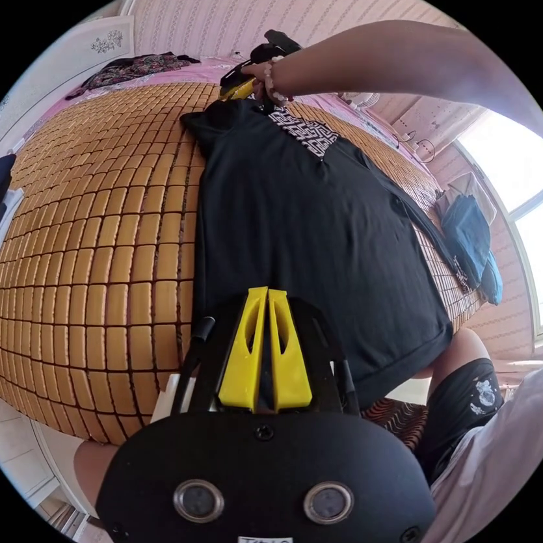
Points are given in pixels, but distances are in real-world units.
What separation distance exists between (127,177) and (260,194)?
0.18 meters

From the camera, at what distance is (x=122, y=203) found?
16.5 cm

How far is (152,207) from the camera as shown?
0.582 feet

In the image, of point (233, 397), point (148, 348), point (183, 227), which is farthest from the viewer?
point (183, 227)

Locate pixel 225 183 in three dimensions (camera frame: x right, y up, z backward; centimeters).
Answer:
(-5.9, 11.4, -21.9)

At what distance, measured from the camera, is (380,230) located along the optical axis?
0.980 ft

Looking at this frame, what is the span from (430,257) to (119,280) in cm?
59.1

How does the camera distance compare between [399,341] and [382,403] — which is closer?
[399,341]

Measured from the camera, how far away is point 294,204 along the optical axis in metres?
0.24

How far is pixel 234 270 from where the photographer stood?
0.594ft

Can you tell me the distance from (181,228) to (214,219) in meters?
0.04

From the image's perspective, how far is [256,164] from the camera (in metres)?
0.25

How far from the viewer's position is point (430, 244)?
389 mm

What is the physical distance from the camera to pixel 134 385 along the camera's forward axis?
0.11 meters

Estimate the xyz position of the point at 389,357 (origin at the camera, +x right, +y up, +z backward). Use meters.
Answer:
(0.160, -0.113, -0.198)

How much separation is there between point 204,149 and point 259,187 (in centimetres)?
11.4

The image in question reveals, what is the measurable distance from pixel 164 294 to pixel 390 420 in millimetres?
478

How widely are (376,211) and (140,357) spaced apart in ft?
1.39

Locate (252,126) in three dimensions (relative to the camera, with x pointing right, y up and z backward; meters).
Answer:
(-0.035, 0.275, -0.287)

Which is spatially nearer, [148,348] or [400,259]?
[148,348]

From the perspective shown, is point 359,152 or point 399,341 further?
point 359,152

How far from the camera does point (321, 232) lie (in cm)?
24.0

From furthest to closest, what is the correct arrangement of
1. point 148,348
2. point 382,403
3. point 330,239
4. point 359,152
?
1. point 359,152
2. point 382,403
3. point 330,239
4. point 148,348
